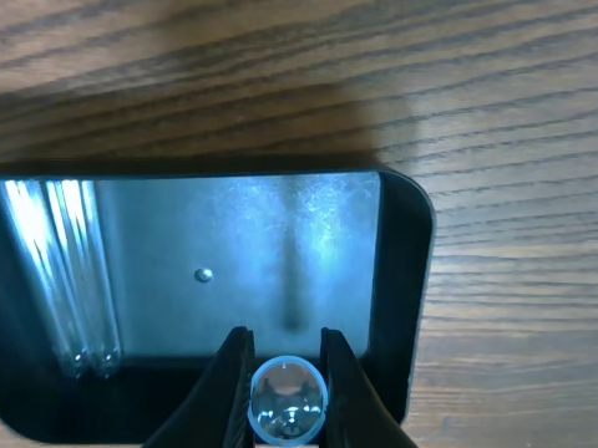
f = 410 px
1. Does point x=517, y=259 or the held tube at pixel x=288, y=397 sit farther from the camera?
point x=517, y=259
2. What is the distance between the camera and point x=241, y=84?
157 mm
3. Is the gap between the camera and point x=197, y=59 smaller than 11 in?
yes
